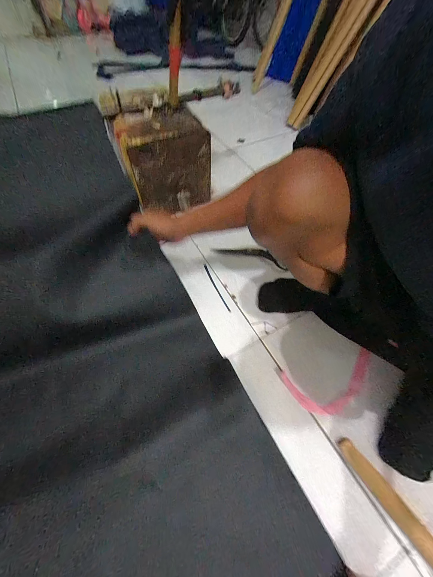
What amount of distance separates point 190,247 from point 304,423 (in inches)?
20.16

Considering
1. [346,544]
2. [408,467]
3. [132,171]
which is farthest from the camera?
[132,171]

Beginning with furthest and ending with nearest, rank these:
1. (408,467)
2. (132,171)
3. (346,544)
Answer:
(132,171) > (408,467) > (346,544)

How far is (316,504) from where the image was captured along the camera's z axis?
0.389 meters

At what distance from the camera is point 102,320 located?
50.1 centimetres

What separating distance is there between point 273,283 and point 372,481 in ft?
1.447

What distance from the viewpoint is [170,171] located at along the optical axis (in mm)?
657

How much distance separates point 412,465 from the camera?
407 millimetres

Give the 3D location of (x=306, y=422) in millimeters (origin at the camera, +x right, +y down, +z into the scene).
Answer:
(182, 270, 446)

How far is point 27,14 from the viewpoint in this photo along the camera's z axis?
1220 mm

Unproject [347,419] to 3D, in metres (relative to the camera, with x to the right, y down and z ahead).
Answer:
(0.265, 0.265, 0.448)

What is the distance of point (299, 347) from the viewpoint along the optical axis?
1.758 feet

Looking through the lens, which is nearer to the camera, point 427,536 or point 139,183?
point 427,536

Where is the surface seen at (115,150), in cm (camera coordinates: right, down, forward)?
(-26.7, -36.5, 58.7)

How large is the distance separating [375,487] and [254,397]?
25.4 cm

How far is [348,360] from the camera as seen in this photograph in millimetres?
517

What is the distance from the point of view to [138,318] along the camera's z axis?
0.523 m

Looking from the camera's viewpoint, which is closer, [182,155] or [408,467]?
[408,467]

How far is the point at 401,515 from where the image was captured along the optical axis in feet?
1.257

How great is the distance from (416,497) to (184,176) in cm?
89.9

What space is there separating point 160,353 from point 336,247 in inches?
16.84

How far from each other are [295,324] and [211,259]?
0.297m

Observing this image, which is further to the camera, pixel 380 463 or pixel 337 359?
pixel 337 359
